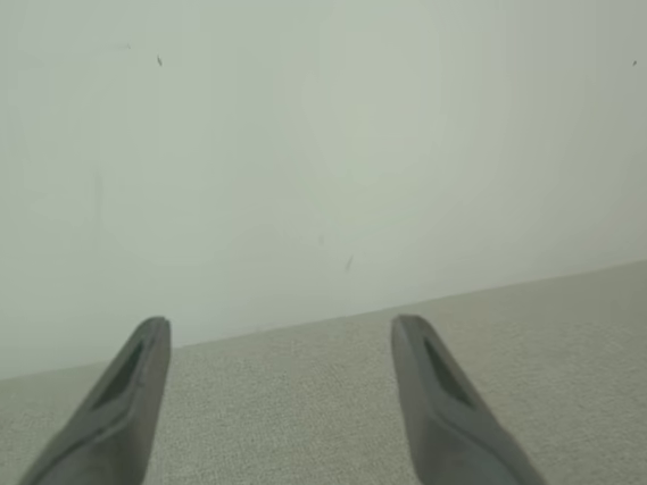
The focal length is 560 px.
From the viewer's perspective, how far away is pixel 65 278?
1.995ft

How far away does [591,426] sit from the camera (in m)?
0.335

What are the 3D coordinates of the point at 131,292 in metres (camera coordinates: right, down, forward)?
(-0.222, 0.058, 0.632)

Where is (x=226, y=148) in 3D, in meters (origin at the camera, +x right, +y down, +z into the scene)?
(-0.106, -0.104, 0.631)

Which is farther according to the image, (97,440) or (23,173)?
(23,173)

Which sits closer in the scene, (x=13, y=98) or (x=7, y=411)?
(x=7, y=411)

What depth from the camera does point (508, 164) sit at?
0.731 metres

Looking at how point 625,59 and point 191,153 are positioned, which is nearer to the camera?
point 191,153

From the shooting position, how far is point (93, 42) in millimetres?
573

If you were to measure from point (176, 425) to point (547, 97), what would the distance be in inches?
23.73

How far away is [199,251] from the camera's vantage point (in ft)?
2.117

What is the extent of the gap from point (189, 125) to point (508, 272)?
0.453 meters

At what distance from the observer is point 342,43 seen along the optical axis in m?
0.645

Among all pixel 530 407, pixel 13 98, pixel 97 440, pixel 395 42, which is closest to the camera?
pixel 97 440

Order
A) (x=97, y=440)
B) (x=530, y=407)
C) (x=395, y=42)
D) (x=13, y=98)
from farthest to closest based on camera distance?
(x=395, y=42)
(x=13, y=98)
(x=530, y=407)
(x=97, y=440)

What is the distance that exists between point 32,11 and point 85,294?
29.4 centimetres

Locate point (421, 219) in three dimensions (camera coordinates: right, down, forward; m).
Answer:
(0.124, -0.026, 0.714)

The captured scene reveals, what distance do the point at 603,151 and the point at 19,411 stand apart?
0.741 metres

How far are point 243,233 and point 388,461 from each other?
15.52 inches

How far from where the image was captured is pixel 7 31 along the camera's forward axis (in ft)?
1.799

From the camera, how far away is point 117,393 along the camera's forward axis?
0.281 ft

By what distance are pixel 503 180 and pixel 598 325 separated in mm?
303

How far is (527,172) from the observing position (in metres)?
0.741
